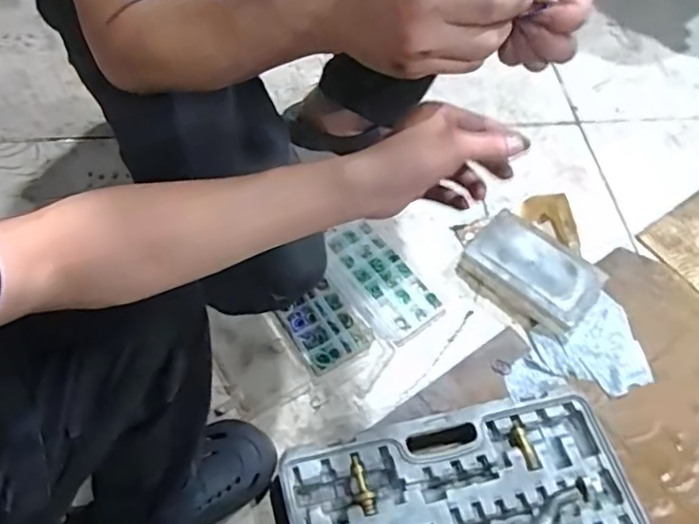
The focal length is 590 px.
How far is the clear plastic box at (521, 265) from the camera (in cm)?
94.0
